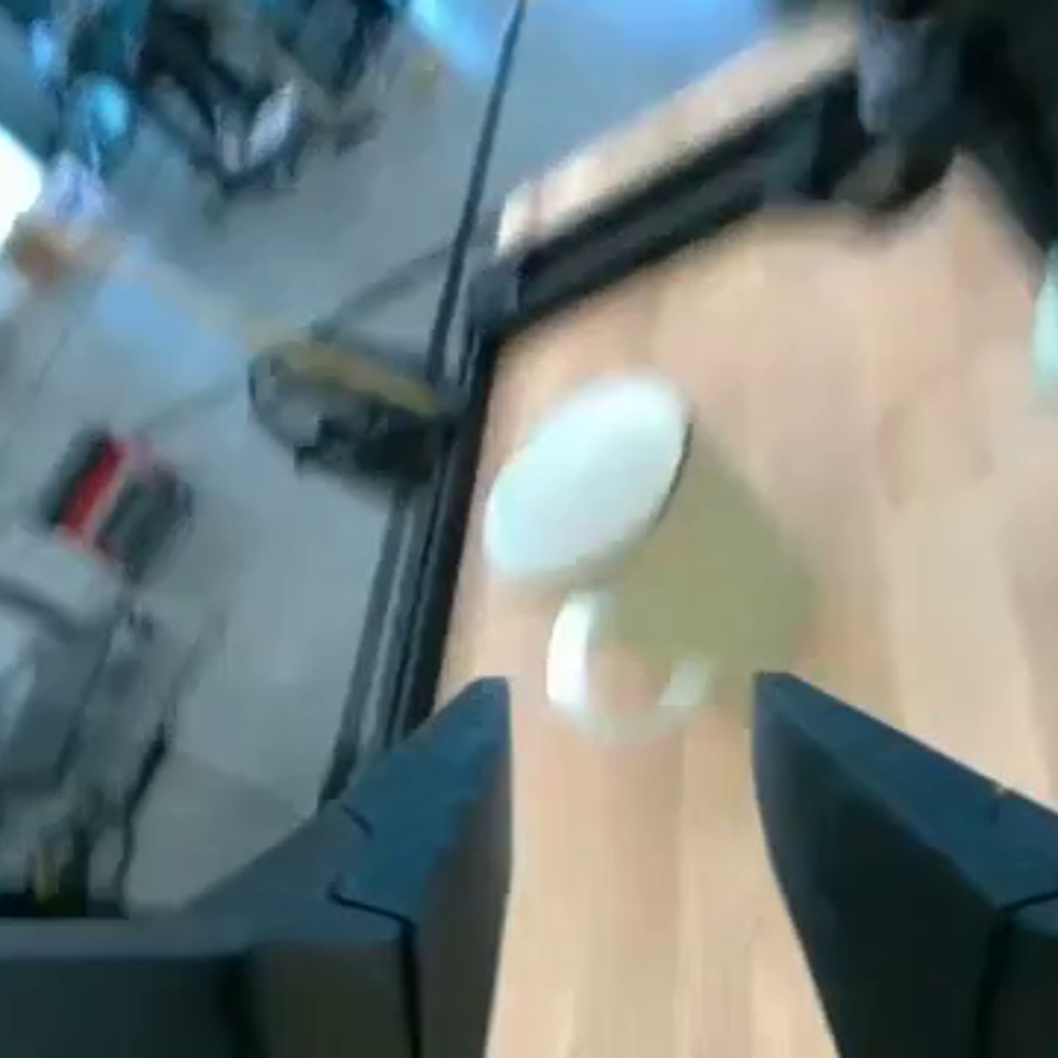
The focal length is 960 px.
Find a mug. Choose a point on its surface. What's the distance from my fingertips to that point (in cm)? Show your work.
Where the fingertips would meet: pixel (625, 705), depth ≈ 11.0 cm
Mug: pixel (630, 524), depth ≈ 31.9 cm
Ahead = object depth - fingertip depth = 31.9 - 11.0 = 20.9 cm
Right of the fingertips ≈ 2.1 cm
Down from the fingertips ≈ -2.4 cm
Total distance = √(ahead² + right² + down²) = √(20.9² + 2.1² + (-2.4)²) = 21.1 cm
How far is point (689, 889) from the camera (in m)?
0.369
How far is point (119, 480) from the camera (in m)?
3.069
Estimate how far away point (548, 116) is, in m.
2.877
